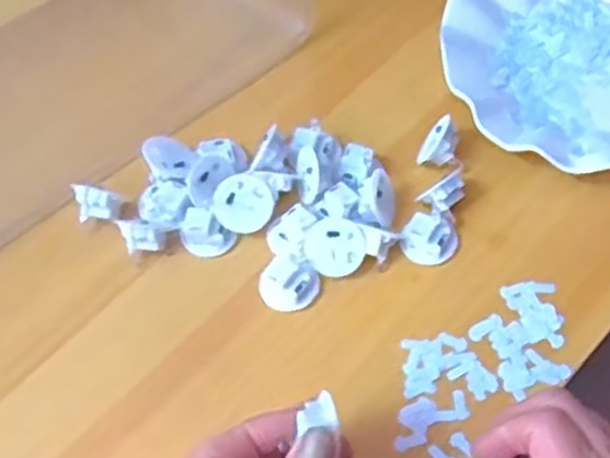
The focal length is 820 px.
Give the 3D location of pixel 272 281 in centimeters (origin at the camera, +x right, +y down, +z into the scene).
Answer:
(-1.7, 3.0, 45.6)

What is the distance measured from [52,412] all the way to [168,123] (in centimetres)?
21.0

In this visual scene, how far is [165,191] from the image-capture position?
1.609 feet

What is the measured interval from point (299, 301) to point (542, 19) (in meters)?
0.263

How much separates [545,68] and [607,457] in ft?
0.959

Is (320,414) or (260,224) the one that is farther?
(260,224)

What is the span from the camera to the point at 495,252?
47.4 centimetres

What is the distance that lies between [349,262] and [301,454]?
149 mm

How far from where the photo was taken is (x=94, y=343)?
1.500 ft

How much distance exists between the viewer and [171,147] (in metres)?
0.500

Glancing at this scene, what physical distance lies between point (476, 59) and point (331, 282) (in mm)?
181

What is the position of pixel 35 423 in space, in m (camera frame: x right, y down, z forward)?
(-0.140, 0.103, 0.433)

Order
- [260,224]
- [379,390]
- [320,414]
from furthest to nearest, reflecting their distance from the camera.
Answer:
1. [260,224]
2. [379,390]
3. [320,414]

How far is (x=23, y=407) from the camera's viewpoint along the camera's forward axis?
43.5 centimetres

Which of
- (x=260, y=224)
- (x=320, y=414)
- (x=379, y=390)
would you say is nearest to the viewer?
(x=320, y=414)

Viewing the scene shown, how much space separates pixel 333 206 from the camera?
18.96 inches

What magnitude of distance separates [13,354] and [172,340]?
0.091 m

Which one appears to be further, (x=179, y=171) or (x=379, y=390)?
(x=179, y=171)

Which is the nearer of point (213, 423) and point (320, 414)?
point (320, 414)

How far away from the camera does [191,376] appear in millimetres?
459

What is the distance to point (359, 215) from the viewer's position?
47.7 cm

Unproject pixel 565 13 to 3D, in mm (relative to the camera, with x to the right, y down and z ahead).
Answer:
(176, -143, 562)

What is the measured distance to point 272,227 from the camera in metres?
0.481
